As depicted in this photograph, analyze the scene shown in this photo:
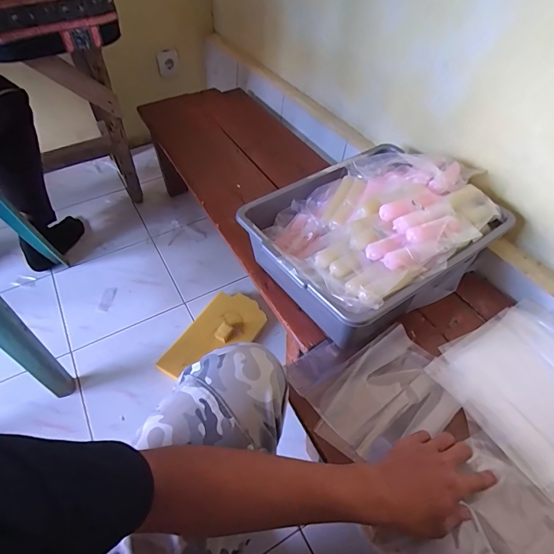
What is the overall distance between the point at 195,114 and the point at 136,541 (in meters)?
1.093

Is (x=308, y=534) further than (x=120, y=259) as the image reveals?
No

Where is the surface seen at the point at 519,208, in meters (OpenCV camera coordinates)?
(0.427, -0.120, 0.673)

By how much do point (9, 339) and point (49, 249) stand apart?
445 millimetres

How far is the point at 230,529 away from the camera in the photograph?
391 millimetres

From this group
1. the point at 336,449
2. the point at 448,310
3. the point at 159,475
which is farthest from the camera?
the point at 448,310

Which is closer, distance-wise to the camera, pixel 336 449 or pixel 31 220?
pixel 336 449

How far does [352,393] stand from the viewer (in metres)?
0.572

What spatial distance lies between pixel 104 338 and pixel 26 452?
2.334 ft

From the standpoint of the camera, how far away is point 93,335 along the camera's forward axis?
99.8cm

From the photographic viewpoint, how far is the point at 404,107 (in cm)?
90.0

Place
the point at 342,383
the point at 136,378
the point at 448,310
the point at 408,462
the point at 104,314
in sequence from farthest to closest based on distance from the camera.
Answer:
1. the point at 104,314
2. the point at 136,378
3. the point at 448,310
4. the point at 342,383
5. the point at 408,462

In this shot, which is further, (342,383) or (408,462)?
(342,383)

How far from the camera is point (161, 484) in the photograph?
368 mm

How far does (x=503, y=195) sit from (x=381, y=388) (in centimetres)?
41.9

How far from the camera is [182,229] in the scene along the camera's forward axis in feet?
4.173

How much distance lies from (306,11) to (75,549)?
1457 millimetres

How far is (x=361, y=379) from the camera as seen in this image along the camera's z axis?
58.3 cm

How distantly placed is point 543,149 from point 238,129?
0.776 m

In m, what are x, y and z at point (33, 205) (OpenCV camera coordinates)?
(-0.695, -0.205, 1.093)

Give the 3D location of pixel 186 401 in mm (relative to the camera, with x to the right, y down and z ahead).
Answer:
(-111, 153, 469)

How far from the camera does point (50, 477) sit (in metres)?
0.316

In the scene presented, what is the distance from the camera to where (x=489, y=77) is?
0.632 meters
